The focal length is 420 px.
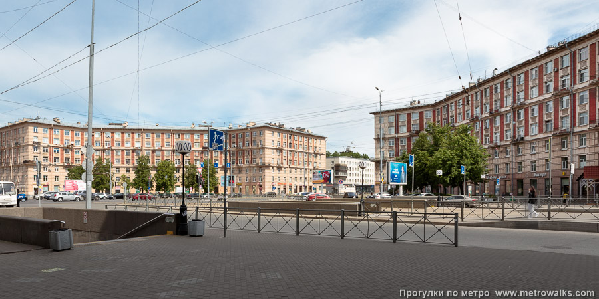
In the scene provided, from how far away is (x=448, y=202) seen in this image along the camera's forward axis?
2483cm

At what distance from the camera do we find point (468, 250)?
458 inches

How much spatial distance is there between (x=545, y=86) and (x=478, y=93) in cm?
1555

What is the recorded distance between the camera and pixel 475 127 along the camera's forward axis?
229 ft

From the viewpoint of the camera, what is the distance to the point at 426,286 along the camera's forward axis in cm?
703

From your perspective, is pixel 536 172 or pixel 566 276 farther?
pixel 536 172

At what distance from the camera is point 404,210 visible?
2892cm

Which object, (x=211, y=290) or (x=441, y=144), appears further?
(x=441, y=144)

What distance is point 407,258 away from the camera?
9984 mm

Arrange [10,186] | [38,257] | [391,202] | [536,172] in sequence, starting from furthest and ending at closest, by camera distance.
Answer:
[536,172] > [10,186] > [391,202] > [38,257]

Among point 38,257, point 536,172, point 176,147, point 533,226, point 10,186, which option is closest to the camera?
point 38,257

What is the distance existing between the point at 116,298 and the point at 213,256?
13.1 ft

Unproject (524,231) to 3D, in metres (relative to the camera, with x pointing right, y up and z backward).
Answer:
(9.42, -3.44, -17.70)

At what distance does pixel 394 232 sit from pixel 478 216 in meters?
10.8

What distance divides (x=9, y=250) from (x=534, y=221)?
19.7 metres

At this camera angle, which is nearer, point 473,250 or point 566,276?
point 566,276

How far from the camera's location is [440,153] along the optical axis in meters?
55.1

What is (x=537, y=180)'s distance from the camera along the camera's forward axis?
54750 millimetres

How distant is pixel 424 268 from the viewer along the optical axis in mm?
8758

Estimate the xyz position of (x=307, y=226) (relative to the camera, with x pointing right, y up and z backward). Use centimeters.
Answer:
(34, -318, -1753)

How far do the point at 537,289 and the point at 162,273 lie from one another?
21.5 ft

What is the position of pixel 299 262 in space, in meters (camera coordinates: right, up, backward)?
(-0.01, -2.46, -9.20)

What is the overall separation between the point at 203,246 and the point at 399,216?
23.2ft
